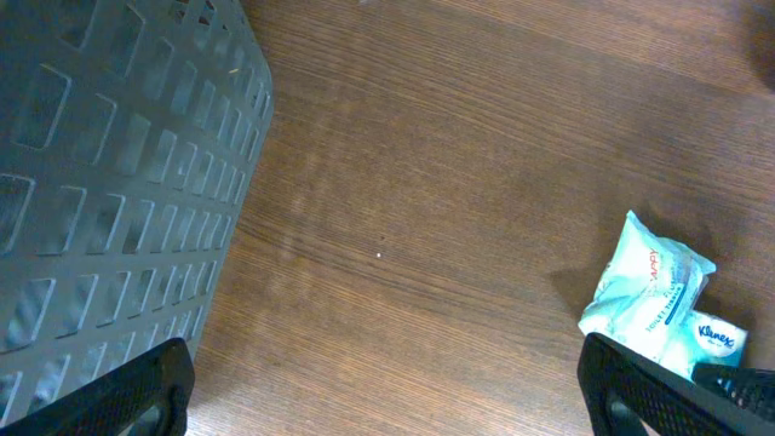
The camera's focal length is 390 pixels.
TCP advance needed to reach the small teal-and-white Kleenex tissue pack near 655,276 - 0.18 m
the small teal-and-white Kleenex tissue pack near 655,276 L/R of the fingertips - Right
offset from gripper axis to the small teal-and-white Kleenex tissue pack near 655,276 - 0.21 m right, then 0.10 m down
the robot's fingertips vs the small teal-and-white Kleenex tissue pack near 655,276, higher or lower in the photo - Lower
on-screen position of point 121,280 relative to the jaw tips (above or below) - Above
